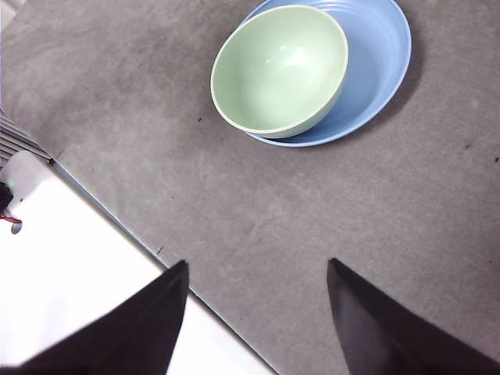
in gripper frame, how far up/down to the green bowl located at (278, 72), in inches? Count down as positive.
-1.9
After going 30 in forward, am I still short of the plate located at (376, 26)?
Nope
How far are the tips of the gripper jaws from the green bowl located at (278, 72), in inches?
12.3
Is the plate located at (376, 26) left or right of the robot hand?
right
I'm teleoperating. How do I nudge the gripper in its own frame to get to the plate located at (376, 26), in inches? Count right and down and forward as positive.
(4.9, -3.7, 11.8)
